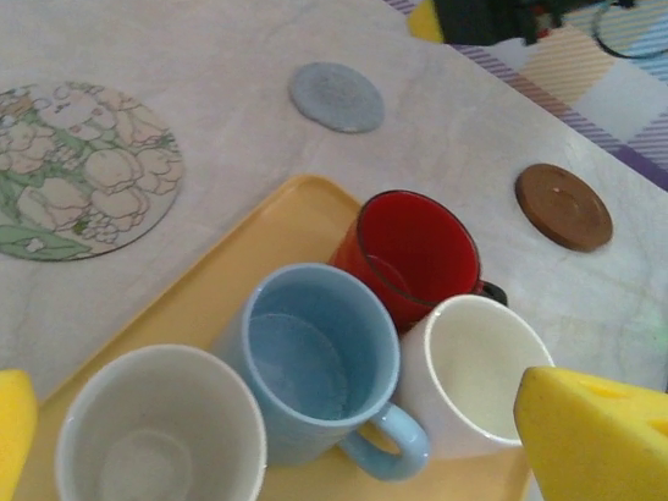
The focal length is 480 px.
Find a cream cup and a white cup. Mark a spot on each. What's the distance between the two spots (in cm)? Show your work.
Cream cup: pixel (484, 369), depth ≈ 30.4 cm
White cup: pixel (159, 433), depth ≈ 27.7 cm
Gap across the image ≈ 20.3 cm
Depth gap = 30.4 - 27.7 = 2.7 cm
Straight-line distance = √(gap across the image² + depth gap²) = √(20.3² + 2.7²) = 20.5 cm
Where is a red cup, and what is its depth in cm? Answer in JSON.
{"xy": [413, 248], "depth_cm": 36.9}
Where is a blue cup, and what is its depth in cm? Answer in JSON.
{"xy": [321, 354], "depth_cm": 33.4}
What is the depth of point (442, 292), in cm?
34.4
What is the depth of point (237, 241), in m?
0.38
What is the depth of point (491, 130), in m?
0.57
